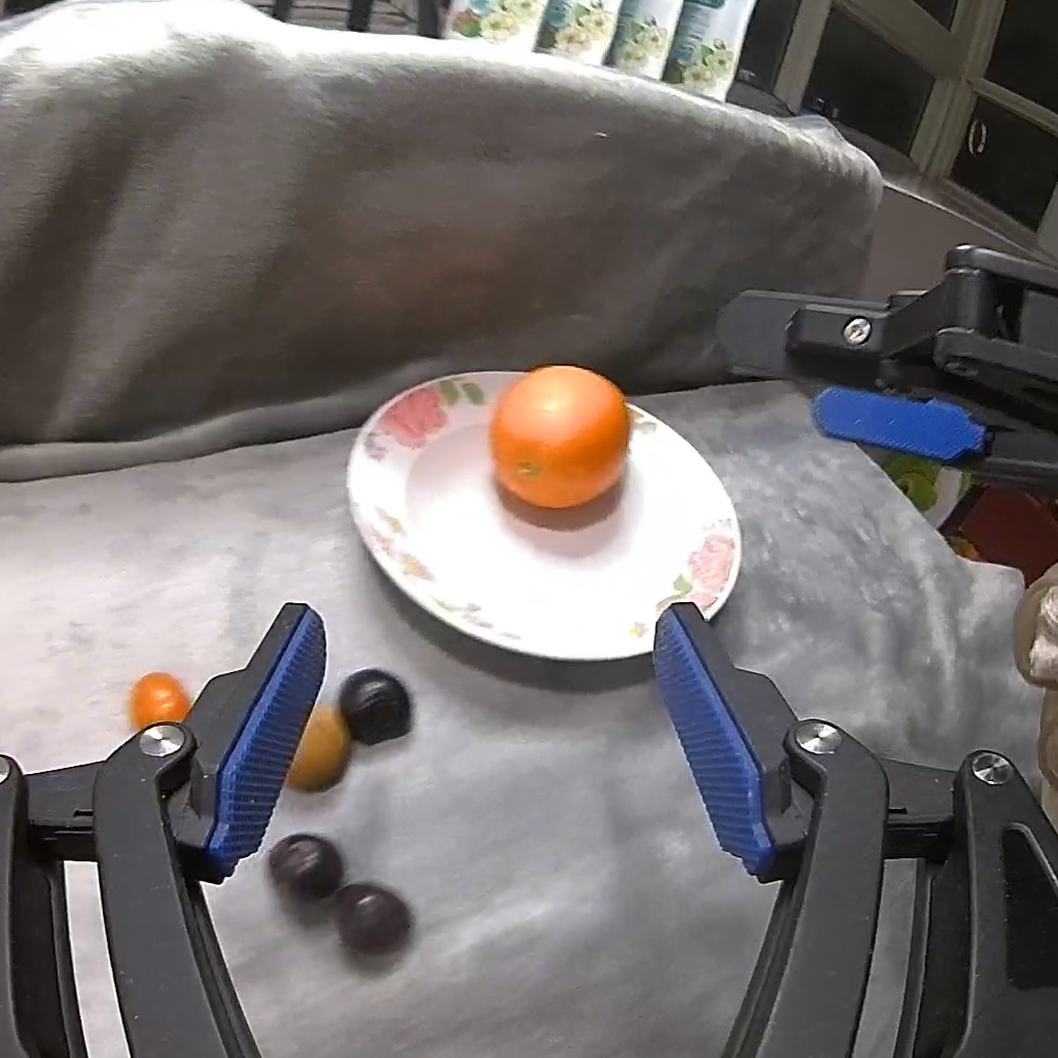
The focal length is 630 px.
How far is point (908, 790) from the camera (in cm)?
6.2
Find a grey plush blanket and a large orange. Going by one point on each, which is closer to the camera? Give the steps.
Grey plush blanket: pixel (139, 246), depth ≈ 22.8 cm
Large orange: pixel (562, 422), depth ≈ 26.8 cm
Comparison: 22.8 < 26.8
Closer: grey plush blanket
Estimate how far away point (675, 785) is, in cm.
20.3
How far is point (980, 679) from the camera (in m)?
0.249
